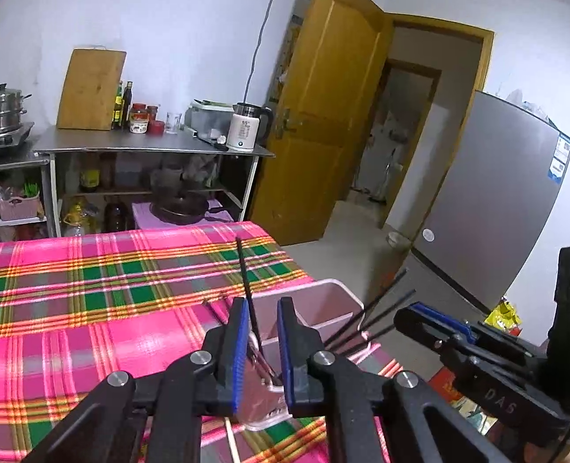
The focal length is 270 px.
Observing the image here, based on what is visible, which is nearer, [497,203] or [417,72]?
[497,203]

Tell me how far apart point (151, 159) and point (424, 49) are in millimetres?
3051

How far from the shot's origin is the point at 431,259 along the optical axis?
3.505 ft

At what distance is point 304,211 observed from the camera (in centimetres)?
202.4

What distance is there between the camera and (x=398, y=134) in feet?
12.154

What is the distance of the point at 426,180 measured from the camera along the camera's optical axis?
8.755 feet

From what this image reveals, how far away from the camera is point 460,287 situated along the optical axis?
956 millimetres

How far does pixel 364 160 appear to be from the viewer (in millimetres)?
3624

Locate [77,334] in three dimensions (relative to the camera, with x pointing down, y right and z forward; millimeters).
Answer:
(143, -284, 274)

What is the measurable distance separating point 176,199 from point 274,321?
4.025 feet

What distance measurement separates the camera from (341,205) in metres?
3.385

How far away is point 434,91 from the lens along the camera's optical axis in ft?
7.721

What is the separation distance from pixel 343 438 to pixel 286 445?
0.290m

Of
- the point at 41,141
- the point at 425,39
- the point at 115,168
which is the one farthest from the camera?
the point at 425,39

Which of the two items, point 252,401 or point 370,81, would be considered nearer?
point 252,401

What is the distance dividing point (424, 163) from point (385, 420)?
3097 mm

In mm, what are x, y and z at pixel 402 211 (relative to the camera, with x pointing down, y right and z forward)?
(-237, 1367, 2957)

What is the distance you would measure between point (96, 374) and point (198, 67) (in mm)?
1611

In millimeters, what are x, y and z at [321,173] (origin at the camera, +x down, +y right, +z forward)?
(-415, 263, 1915)

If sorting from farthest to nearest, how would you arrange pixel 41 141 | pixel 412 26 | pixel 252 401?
pixel 412 26, pixel 41 141, pixel 252 401

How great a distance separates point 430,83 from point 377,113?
36.37 inches

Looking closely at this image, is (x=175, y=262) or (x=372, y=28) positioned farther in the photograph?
(x=372, y=28)

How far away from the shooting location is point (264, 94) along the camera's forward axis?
169.5 centimetres
